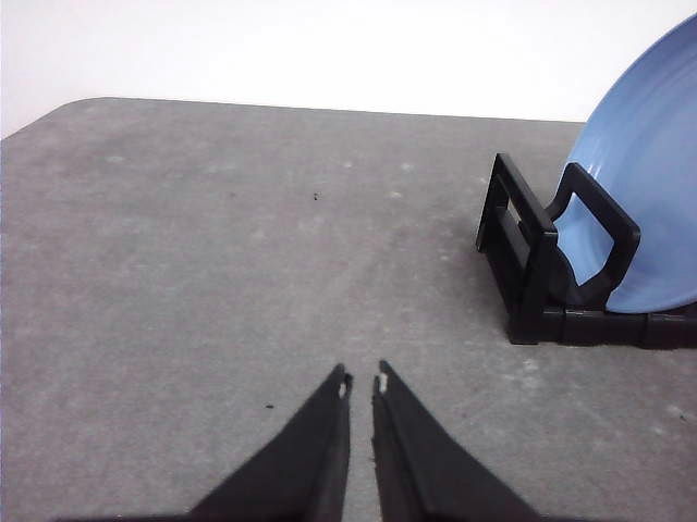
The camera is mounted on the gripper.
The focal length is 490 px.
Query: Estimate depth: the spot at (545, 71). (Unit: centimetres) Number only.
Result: 67.3
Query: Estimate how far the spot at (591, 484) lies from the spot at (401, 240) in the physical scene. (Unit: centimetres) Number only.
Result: 22.6
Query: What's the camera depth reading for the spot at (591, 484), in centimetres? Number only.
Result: 22.9
